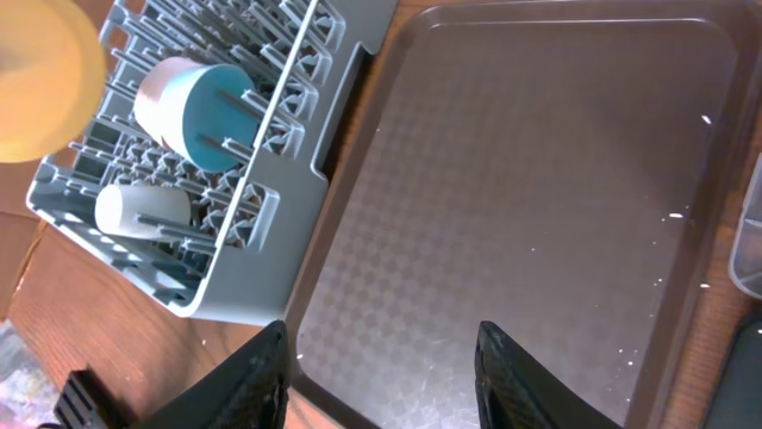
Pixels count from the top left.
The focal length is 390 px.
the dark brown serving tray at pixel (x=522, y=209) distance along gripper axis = 0.211 m
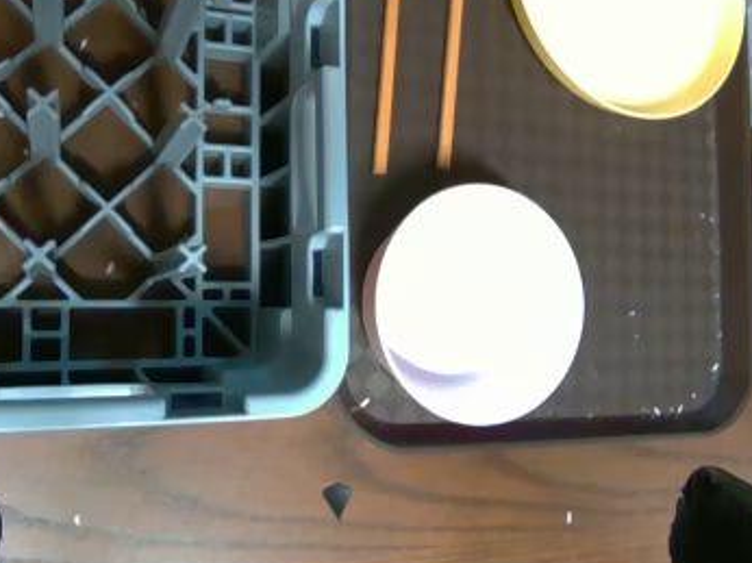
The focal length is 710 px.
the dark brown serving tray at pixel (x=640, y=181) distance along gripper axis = 0.356 m
